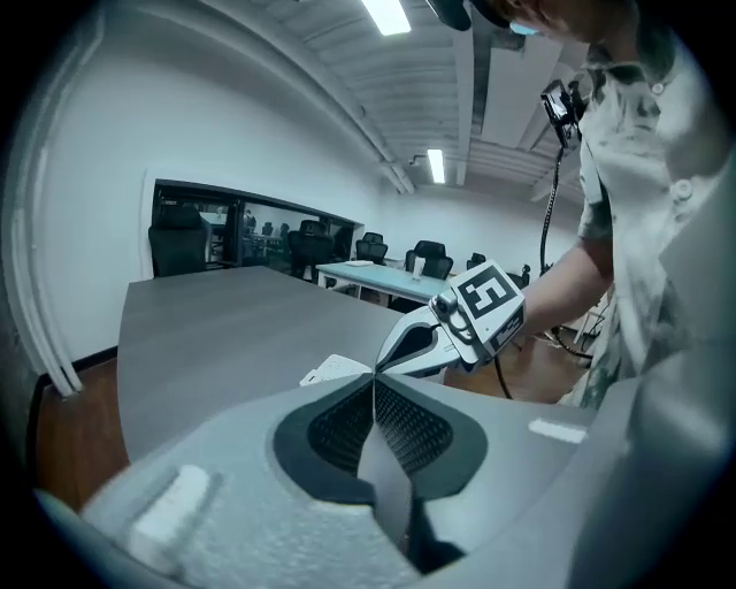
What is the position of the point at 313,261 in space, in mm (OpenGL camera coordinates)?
(-556, 301, -1688)

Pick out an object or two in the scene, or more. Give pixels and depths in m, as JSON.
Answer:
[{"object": "strip", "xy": [331, 372], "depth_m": 0.268}]

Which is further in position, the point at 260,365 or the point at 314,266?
the point at 314,266

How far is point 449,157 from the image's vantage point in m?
2.45

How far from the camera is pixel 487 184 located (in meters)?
2.81

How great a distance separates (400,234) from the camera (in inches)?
147.44

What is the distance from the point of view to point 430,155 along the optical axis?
1.81 metres

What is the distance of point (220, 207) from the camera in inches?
50.59

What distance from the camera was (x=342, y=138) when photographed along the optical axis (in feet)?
6.73

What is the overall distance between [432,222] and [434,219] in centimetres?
7.8

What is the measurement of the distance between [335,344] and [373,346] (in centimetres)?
9.1

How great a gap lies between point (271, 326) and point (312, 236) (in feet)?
4.45

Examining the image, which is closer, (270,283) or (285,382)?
(285,382)

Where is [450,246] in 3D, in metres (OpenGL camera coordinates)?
(1.708, 0.939, -3.374)

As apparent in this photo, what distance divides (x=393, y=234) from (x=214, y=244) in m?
3.33

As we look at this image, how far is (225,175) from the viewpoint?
3.460 feet

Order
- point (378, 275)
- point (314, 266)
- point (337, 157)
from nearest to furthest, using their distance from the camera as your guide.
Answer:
point (378, 275) < point (314, 266) < point (337, 157)

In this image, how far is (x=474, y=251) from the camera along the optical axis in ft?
10.46
